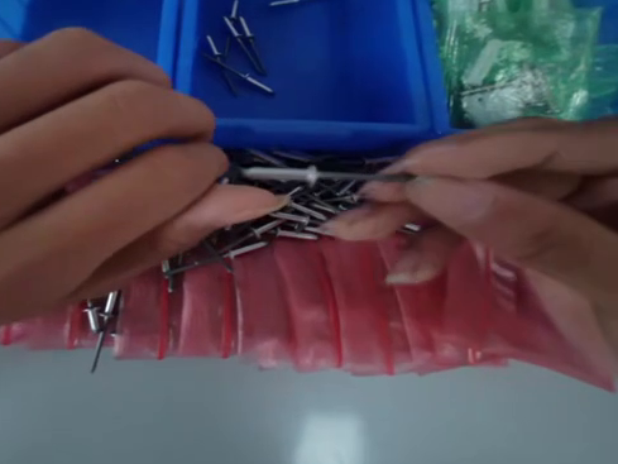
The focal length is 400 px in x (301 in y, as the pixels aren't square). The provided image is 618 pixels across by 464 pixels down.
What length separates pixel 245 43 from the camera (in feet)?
0.618

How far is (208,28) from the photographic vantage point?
182 mm

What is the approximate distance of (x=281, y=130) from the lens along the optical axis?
0.143 metres

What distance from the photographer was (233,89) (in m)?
0.186

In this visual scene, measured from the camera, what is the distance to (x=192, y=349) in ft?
0.525

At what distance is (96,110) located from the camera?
66 mm

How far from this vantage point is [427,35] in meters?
0.164
